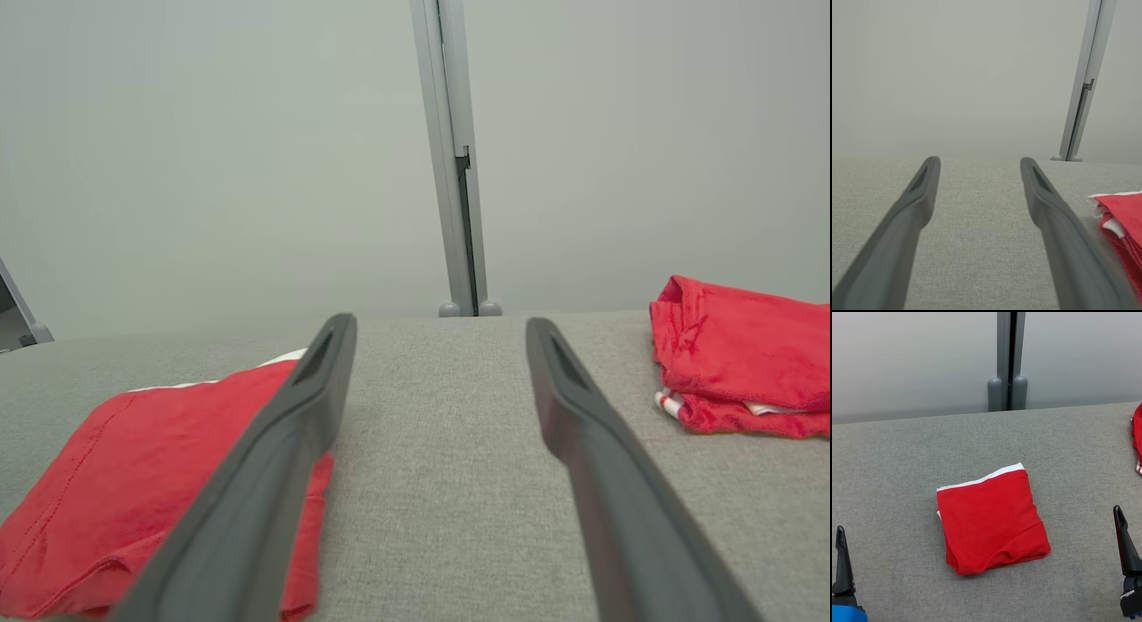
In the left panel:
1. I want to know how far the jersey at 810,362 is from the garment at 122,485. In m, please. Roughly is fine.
Approx. 0.40 m
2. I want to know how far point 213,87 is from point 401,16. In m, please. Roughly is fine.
Approx. 0.32 m
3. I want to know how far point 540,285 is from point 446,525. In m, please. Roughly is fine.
Approx. 0.55 m
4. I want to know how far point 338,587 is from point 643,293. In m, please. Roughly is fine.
Approx. 0.64 m
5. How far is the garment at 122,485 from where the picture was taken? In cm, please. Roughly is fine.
Approx. 23 cm
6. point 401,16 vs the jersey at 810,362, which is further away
Point 401,16
